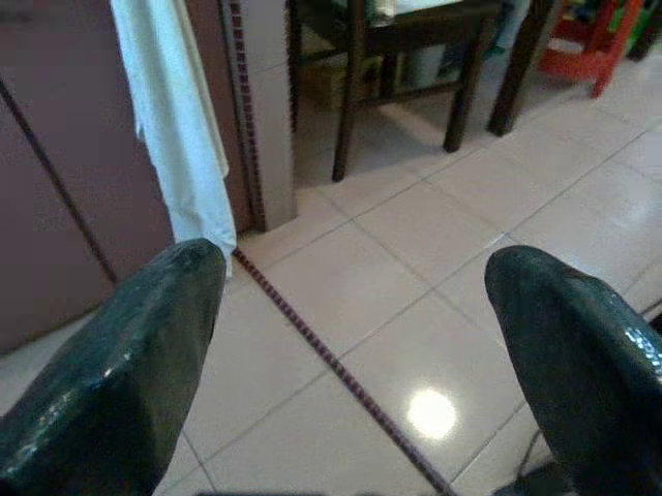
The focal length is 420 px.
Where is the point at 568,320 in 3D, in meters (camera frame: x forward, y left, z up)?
(0.070, -0.040, -0.013)

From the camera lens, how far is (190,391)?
0.08 metres

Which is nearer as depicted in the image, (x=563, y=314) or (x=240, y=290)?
(x=563, y=314)

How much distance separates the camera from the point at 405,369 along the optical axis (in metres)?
0.85

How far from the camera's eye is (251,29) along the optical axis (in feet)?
2.37

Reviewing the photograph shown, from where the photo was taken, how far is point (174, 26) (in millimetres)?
548

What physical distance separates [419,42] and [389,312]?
63.6 cm

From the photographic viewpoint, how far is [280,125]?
2.932 feet

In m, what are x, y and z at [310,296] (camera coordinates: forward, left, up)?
(0.963, 0.049, -0.122)

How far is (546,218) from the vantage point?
112.7 centimetres

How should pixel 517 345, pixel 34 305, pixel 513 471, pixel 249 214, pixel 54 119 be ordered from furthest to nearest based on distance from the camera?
1. pixel 249 214
2. pixel 34 305
3. pixel 513 471
4. pixel 54 119
5. pixel 517 345

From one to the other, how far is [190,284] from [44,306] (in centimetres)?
93.9

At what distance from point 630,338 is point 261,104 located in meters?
0.84

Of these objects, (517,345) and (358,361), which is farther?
(358,361)

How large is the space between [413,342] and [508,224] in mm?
457

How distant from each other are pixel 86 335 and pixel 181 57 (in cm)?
60.6

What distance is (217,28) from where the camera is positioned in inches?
27.97

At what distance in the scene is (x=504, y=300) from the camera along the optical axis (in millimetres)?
95

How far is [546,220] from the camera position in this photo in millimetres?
1124

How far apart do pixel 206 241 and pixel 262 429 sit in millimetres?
772

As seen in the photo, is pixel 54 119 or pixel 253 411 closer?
pixel 54 119

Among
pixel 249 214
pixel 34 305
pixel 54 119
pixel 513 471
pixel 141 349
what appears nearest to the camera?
pixel 141 349

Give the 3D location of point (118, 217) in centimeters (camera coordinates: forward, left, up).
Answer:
(81.0, 41.7, 5.0)
